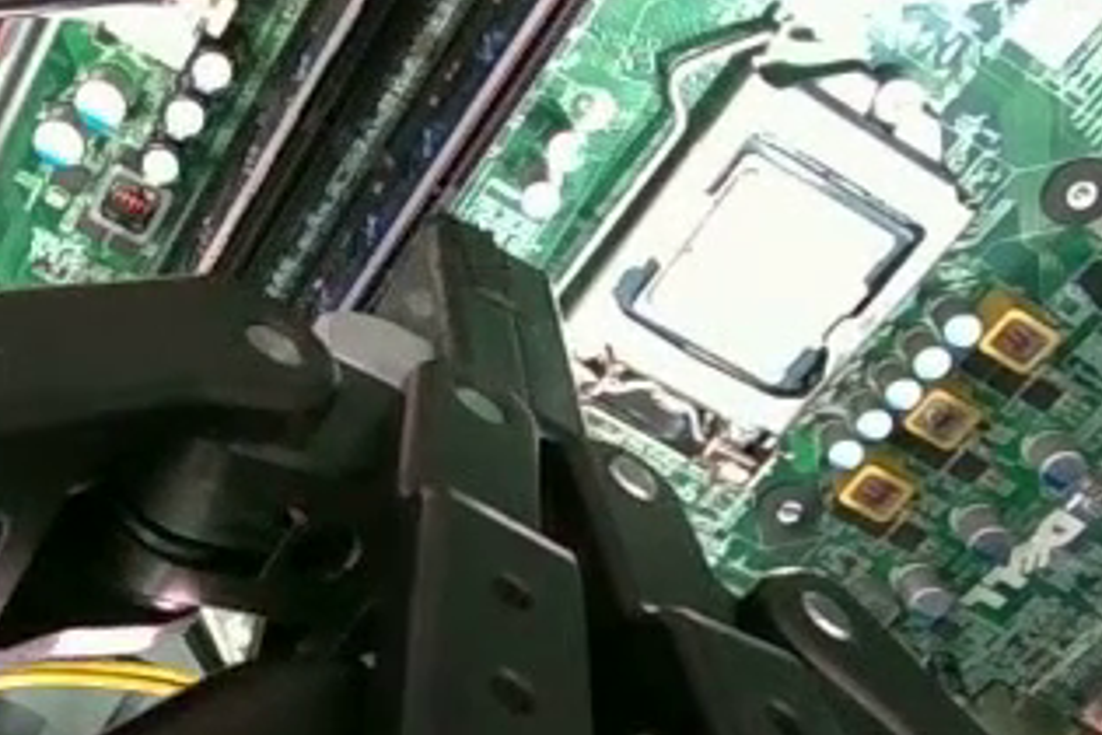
1. Is the square metal CPU socket at x=799, y=225 wider than what fits between fingers that open to 9 cm? Write 1 for yes and 0 for no.
0
2. For the square metal CPU socket at x=799, y=225 to reach the green motherboard at x=1054, y=463, which vertical direction in the image does it need to move?
down
3. To place the square metal CPU socket at x=799, y=225 at the green motherboard at x=1054, y=463, which direction across the image would it travel, left or right?
right
